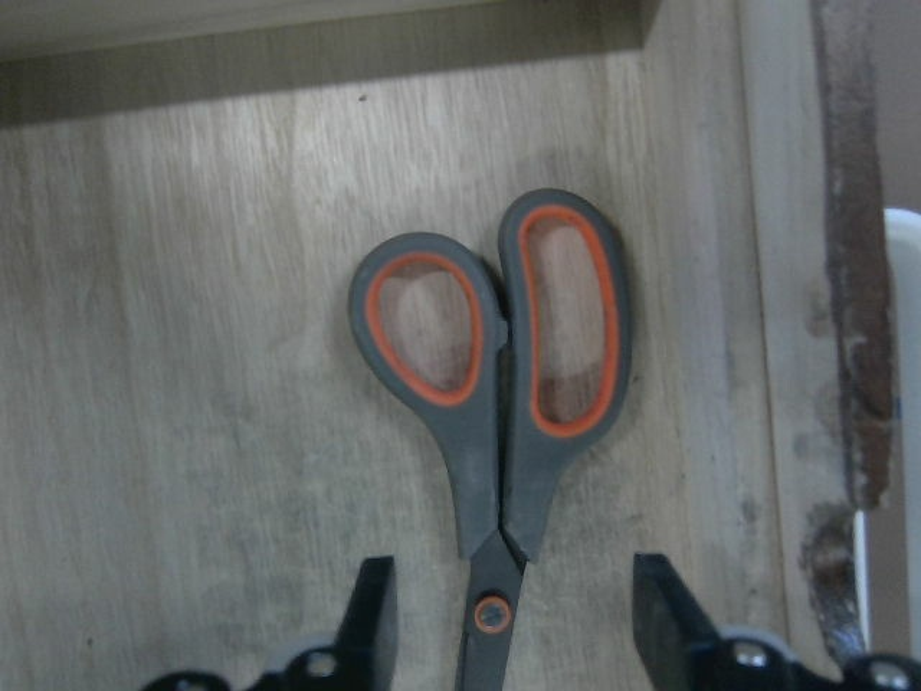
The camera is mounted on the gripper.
which direction should the robot hand go, and how much, to face the handle located at (544,445) straight on
(1) 1.0 cm to the right, 2.8 cm up
(2) 1.0 cm to the right, 2.8 cm down
1
Looking at this photo, what's the depth of the handle located at (544,445)?
(1) 37.9 cm
(2) 9.1 cm
(3) 77.6 cm
(4) 18.5 cm
4
